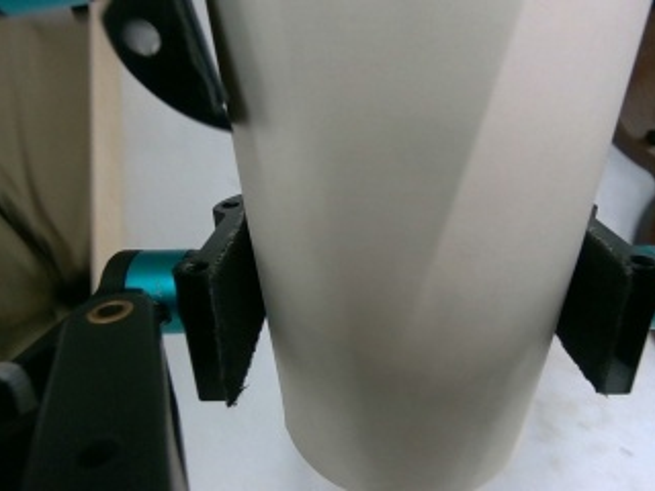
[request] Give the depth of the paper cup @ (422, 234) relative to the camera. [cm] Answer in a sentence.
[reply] The range from the camera to the paper cup @ (422, 234) is 6 centimetres.
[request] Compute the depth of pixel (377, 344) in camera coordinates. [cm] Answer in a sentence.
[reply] Pixel (377, 344) sits 7 centimetres from the camera.
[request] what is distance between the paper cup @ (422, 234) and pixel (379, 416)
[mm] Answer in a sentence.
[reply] The straight-line distance between the paper cup @ (422, 234) and pixel (379, 416) is 39 millimetres.
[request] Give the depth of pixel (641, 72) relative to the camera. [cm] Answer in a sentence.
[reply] The camera is separated from pixel (641, 72) by 20 centimetres.
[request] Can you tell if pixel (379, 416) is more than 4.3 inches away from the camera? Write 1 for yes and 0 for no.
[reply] 0
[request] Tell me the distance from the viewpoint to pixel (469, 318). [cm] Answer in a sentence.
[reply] Pixel (469, 318) lies at roughly 7 centimetres from the camera.
